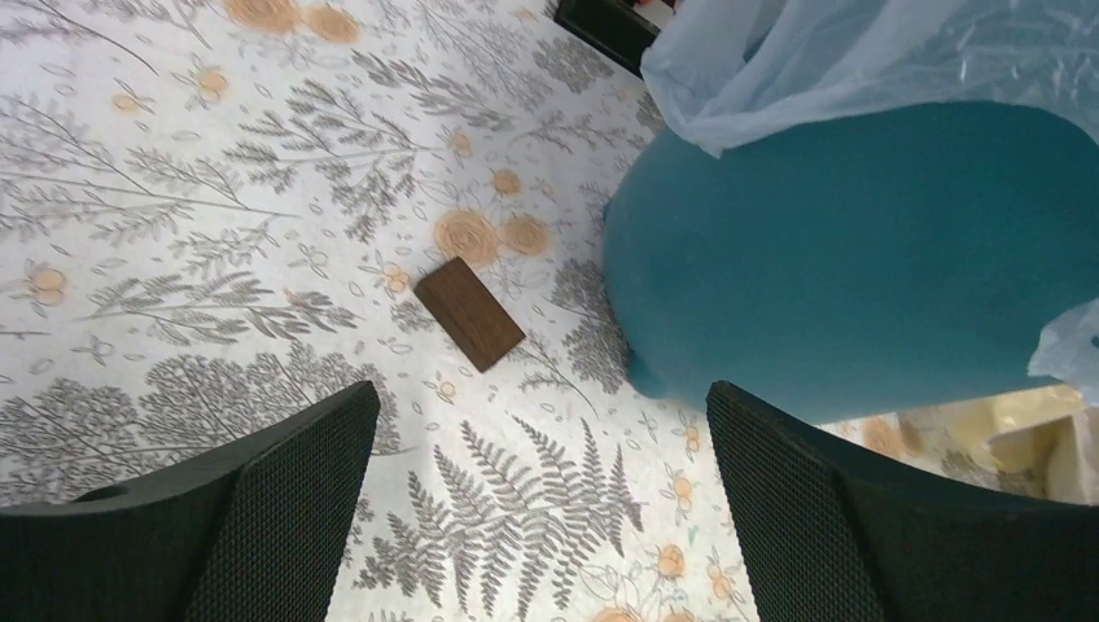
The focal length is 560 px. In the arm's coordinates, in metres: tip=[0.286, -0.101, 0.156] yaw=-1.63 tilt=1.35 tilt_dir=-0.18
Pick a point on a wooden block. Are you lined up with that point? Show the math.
Wooden block: pixel (482, 329)
Going straight down, the gripper lands at: (404, 472)
Gap right in the image ≈ 0.030 m
Gap up in the image ≈ 0.075 m
Image right, in the arm's axes = (cos(yaw), sin(yaw)) = (cos(-1.63), sin(-1.63)) = (-0.059, -0.998)
Image up, in the arm's axes = (-sin(yaw), cos(yaw)) = (0.998, -0.059)
Move = gap right * image right + gap up * image up = 0.030 * (-0.059, -0.998) + 0.075 * (0.998, -0.059) = (0.073, -0.034) m
Target = tip + move = (0.286, -0.101) + (0.073, -0.034) = (0.359, -0.135) m
Length of the move = sqrt(0.073^2 + (-0.034)^2) = 0.081 m
Lined up (within 0.02 m)? 0.081 >= 0.02, so no
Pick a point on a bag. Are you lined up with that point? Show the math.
Bag: pixel (857, 57)
Going straight down, the gripper lands at: (404, 472)
Gap right in the image ≈ 0.064 m
Gap up in the image ≈ 0.087 m
Image right, in the arm's axes = (cos(yaw), sin(yaw)) = (cos(-1.63), sin(-1.63)) = (-0.059, -0.998)
Image up, in the arm's axes = (-sin(yaw), cos(yaw)) = (0.998, -0.059)
Move = gap right * image right + gap up * image up = 0.064 * (-0.059, -0.998) + 0.087 * (0.998, -0.059) = (0.083, -0.069) m
Target = tip + move = (0.286, -0.101) + (0.083, -0.069) = (0.369, -0.170) m
Length of the move = sqrt(0.083^2 + (-0.069)^2) = 0.108 m
Lined up (within 0.02 m)? 0.108 >= 0.02, so no
